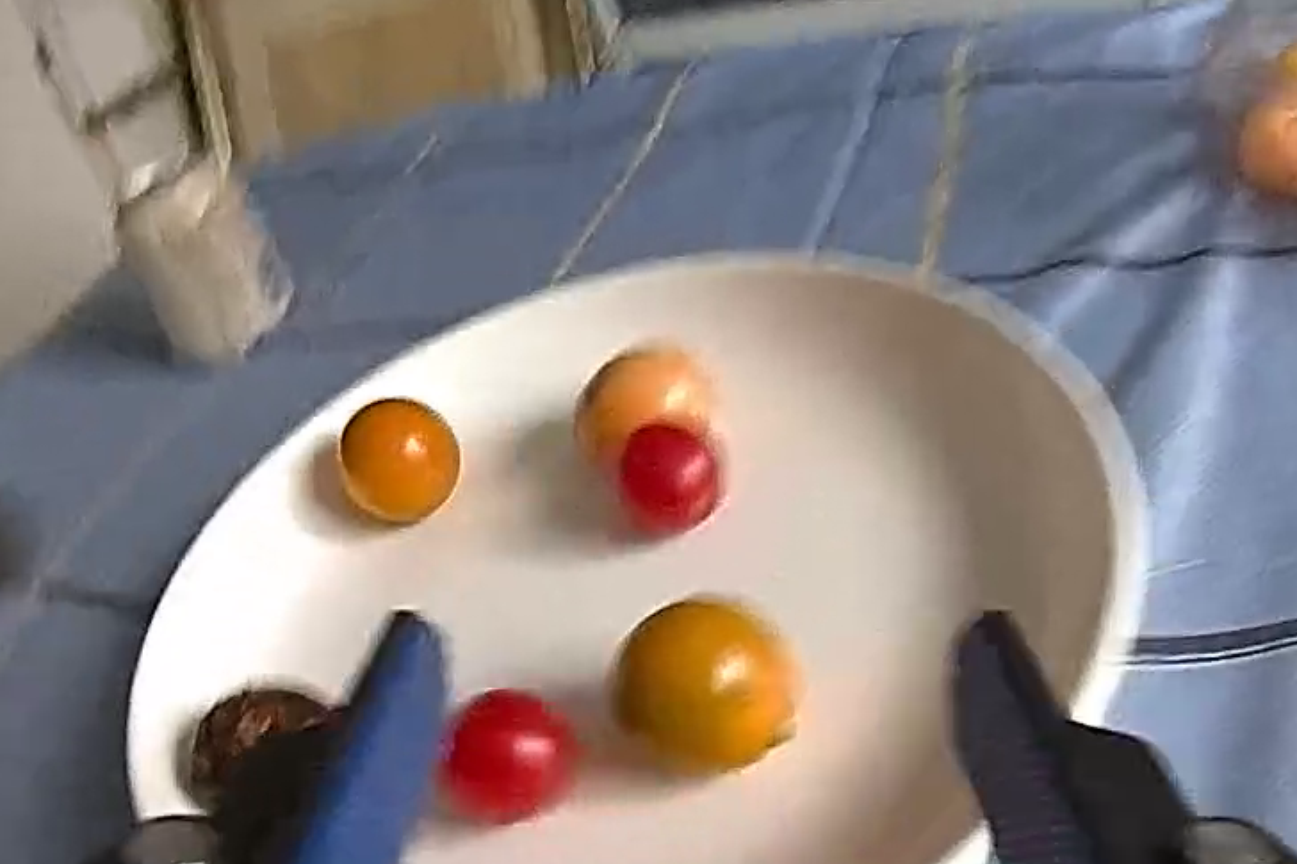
> Seen from the camera, is the motion left or right when the hand shifts sideways from where the yellow-green fruit at (708,686) is to where the red tomato at (508,756) is?
left
> If the plate at (893,440) were nudged away from the picture's centre line, which way would it travel, left or right?
right
> To guide a person at the camera from the red tomato at (508,756) to the yellow-green fruit at (708,686), do I say go left or right?
right
